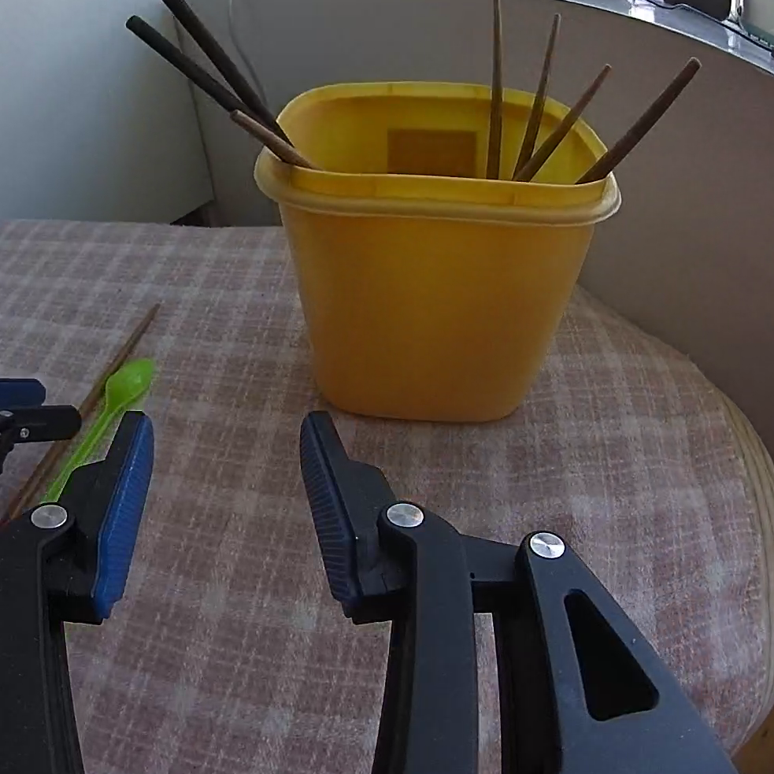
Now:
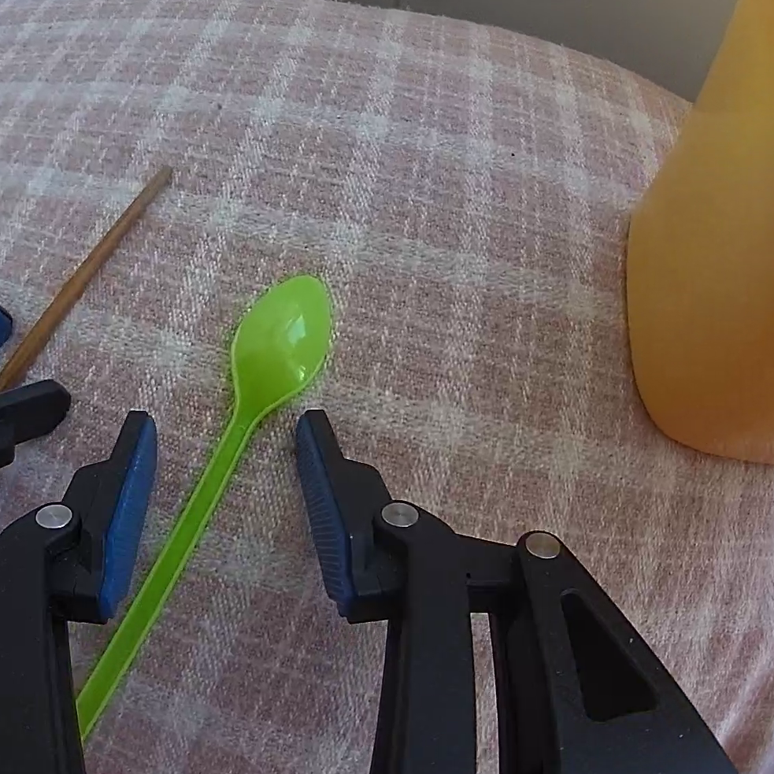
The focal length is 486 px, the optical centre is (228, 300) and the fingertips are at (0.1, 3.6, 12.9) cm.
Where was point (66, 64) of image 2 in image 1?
[46, 267]
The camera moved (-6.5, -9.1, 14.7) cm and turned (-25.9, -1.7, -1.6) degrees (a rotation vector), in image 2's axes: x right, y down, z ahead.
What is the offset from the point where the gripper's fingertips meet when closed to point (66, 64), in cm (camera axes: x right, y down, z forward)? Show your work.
Same point in image 1: (46, 267)
Lens distortion: too large to triangulate
Depth ≈ 20.2 cm
Right of the camera ≈ -7.7 cm
Down from the camera ≈ -11.2 cm
From the fingertips = (right, down, depth) - fingertips = (-7.7, -11.2, 20.2) - (0.1, 3.6, 12.9) = (-7.8, -14.8, 7.3) cm
If I closed now, would that point be between the fingertips? no
